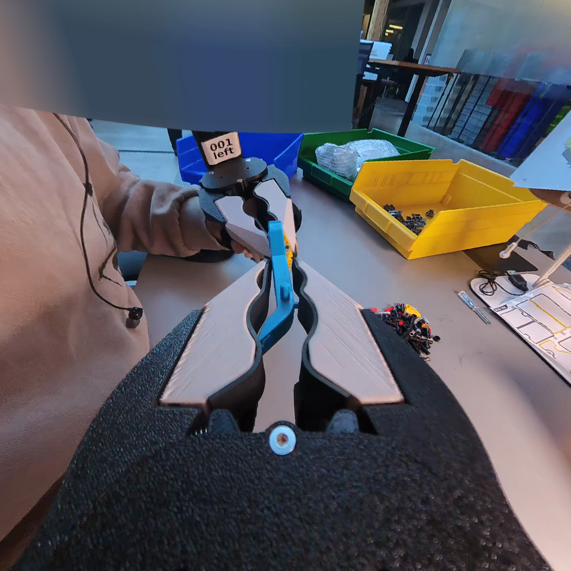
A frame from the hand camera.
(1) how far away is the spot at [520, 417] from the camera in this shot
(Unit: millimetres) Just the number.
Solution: 250
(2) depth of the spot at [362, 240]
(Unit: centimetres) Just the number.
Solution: 46.6
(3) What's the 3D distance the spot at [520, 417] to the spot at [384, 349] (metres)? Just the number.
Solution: 0.298
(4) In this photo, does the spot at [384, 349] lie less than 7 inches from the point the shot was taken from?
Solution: yes
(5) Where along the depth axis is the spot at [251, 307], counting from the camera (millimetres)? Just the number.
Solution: 97
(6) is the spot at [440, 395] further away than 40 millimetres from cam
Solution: yes
